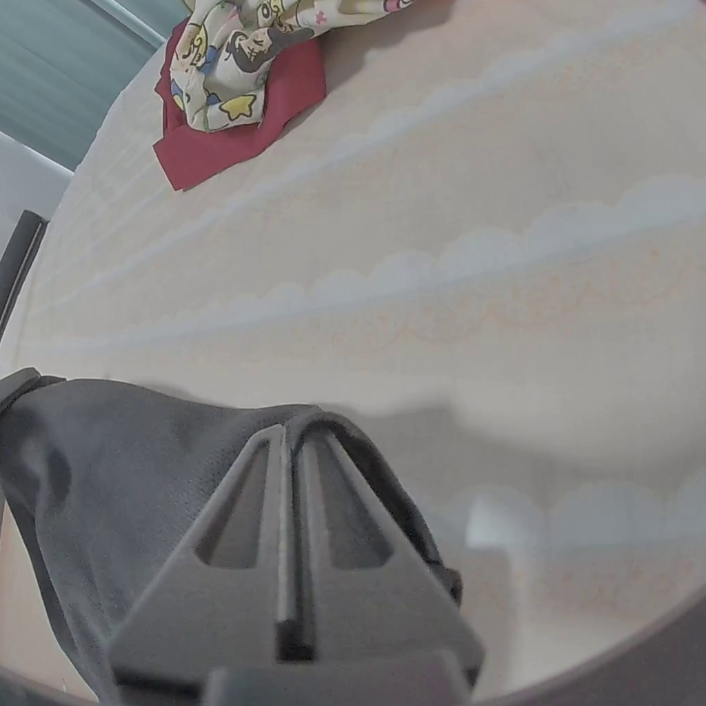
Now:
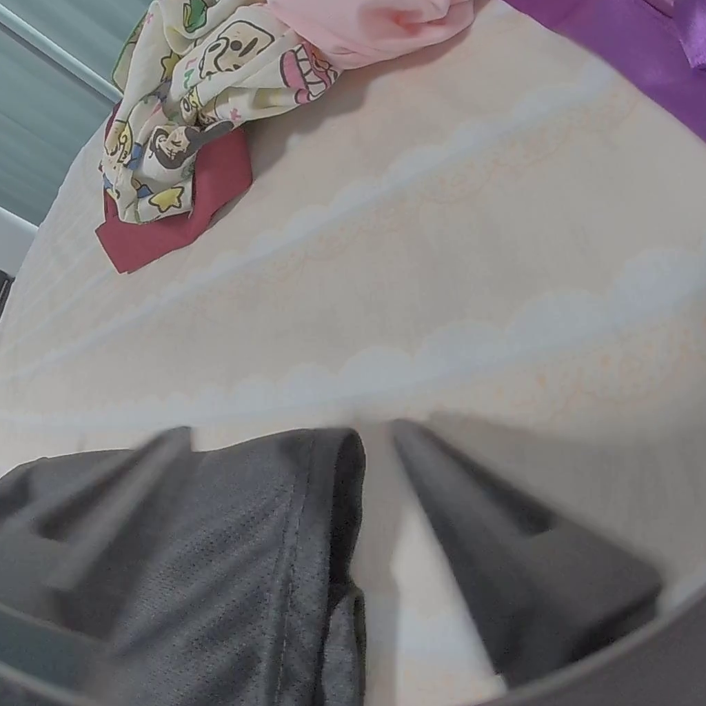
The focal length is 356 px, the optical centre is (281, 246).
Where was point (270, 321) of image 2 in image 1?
[356, 215]
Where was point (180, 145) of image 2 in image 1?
[263, 44]
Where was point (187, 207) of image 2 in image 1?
[257, 116]
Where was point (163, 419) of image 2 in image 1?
[227, 323]
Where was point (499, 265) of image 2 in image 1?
[604, 152]
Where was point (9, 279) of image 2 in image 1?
[44, 222]
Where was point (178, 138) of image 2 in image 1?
[261, 37]
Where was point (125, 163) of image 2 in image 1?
[198, 66]
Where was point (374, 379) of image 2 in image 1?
[480, 261]
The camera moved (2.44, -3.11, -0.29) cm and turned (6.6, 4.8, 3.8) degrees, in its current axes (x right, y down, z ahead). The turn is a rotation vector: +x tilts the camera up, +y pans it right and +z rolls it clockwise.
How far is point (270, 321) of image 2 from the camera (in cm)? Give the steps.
Match in image 1: (356, 215)
Lens distortion: small
With the camera's turn undone = (356, 215) rotated by (-6.6, -4.8, -3.8) degrees = (324, 252)
Disparity in y = 252 - 321 = -69 px
Pixels from centre = 252 - 246 = 6 px
Depth = (focal length · move down - pixels from centre · move ahead) / disparity = (356 · (-3.11) - 6 · (-0.29)) / (-69) = (-1107.16 - (-1.74)) / (-69) = -1105.42 / (-69) = 16.0 cm
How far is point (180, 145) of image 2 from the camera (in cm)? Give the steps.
Match in image 1: (263, 44)
Lens distortion: too large to triangulate
Depth by eye ≈ 19.5 cm
